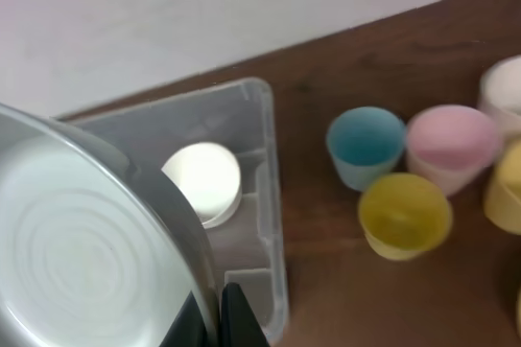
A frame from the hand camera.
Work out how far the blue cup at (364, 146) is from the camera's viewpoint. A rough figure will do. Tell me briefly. The camera is separated from the blue cup at (364, 146) by 15 inches.
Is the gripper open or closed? Nearly closed
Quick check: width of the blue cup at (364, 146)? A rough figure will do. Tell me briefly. The true width of the blue cup at (364, 146) is 3 inches.
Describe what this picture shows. A gripper with dark fingertips is at the rim of a large round white dish, over a dark wooden surface with a greyish plastic bin containing a round white object and several colorful cups to the right.
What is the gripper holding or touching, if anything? It appears to be holding a large, round white dish by its rim.
